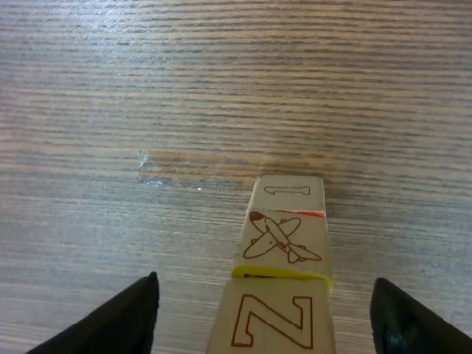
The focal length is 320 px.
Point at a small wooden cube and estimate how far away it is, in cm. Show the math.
Position in the image: (274, 320)
Edges: (217, 316), (330, 316)
Apparent size = 330 - 217 = 113 px
True size ≈ 2.8 cm
Distance = focal length × true size / apparent size = 320 × 2.8 / 113 = 7.9 cm
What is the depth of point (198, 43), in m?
0.125
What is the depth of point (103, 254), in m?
0.177
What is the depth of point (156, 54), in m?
0.128
